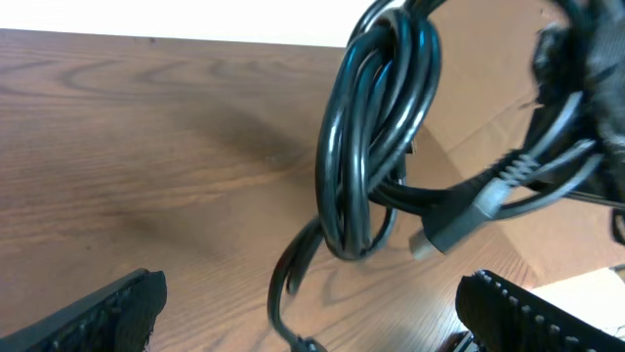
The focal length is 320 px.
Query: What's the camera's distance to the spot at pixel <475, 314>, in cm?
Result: 8.8cm
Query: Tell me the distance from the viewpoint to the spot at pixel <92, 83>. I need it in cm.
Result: 48.3cm
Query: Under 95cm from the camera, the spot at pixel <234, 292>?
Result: Yes
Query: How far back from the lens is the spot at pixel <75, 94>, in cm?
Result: 46.2cm
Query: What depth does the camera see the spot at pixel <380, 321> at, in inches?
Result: 20.0in
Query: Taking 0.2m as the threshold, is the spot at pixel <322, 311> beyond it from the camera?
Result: Yes
